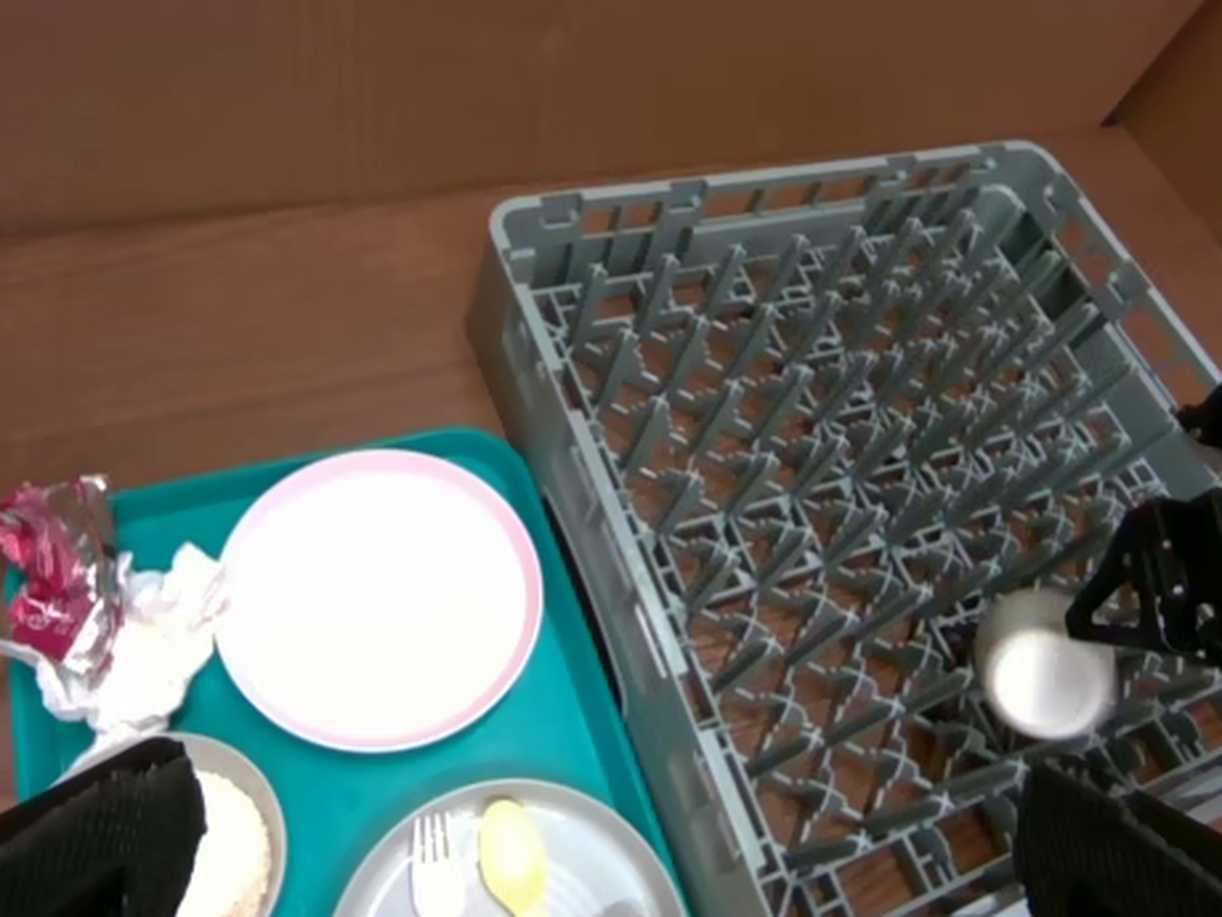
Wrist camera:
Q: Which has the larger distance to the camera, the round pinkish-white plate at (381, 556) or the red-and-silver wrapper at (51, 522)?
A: the round pinkish-white plate
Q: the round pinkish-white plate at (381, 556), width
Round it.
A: 18 cm
